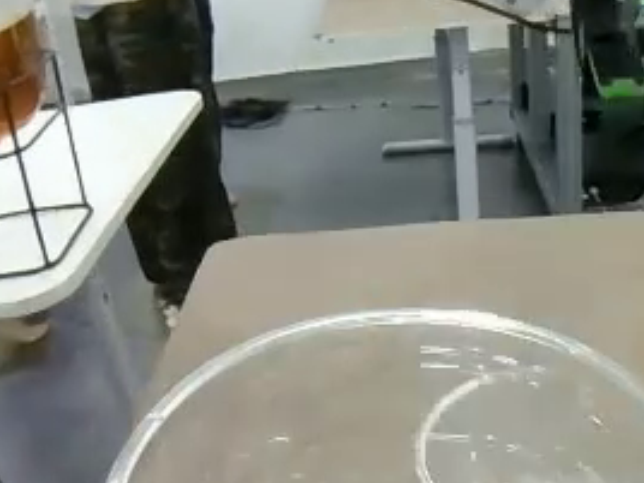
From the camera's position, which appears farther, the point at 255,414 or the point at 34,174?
the point at 34,174

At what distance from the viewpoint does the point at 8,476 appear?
190.5 cm

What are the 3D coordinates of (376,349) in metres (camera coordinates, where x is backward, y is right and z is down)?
(-0.149, 0.009, 0.019)

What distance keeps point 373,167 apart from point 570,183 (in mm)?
1048

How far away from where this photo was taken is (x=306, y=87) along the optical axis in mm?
4235

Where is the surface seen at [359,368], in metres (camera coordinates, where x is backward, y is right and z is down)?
(-0.150, 0.006, 0.022)

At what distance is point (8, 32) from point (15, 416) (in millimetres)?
1620

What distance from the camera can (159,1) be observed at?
211.5 cm

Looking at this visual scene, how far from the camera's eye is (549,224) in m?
0.738

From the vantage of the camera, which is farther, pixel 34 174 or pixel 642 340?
pixel 34 174

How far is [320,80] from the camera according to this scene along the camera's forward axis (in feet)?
13.973

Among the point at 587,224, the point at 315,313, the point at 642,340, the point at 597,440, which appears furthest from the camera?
the point at 587,224

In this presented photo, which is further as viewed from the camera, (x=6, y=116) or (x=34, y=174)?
(x=34, y=174)

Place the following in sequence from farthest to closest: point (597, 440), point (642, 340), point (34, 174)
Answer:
point (34, 174) → point (642, 340) → point (597, 440)

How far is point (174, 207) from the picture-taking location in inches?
83.11

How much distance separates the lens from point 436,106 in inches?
148.56

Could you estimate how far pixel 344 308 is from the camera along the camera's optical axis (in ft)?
2.150

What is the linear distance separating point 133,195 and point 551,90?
1.878 metres

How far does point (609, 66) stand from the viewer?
377 mm

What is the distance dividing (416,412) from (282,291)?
1.782 feet

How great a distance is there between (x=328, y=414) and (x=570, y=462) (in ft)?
0.142

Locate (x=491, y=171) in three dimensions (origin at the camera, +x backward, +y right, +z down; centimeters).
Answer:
(-299.6, 58.9, -25.0)

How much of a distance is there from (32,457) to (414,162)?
183.6 cm
